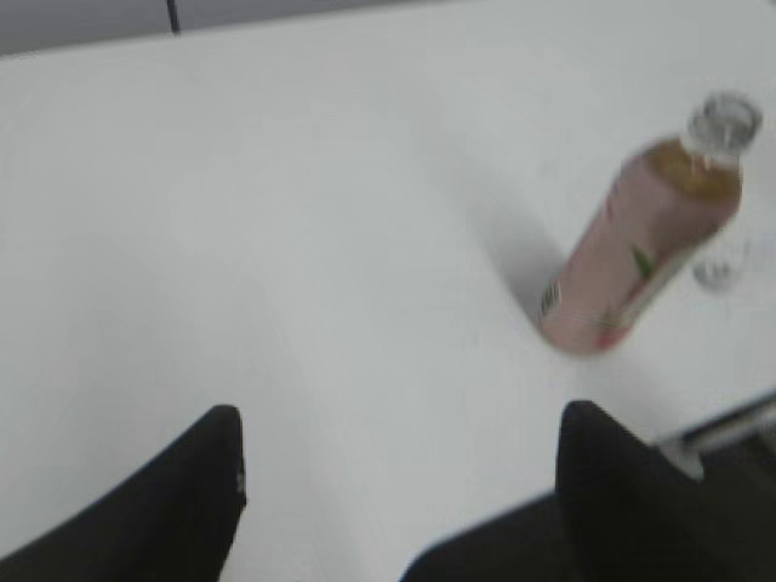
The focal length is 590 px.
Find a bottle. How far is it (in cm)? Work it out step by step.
Position in the image: (674, 193)
Opposite edges: (612, 187), (689, 257)
Size in the image = sqrt((689 - 612)^2 + (257 - 187)^2) = 104 px
True size ≈ 5.1 cm
Depth = focal length * true size / size in the image = 590 * 5.1 / 104 = 28.9 cm
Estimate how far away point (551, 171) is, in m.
0.494
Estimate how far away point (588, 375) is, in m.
0.384
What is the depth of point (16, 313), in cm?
36.9
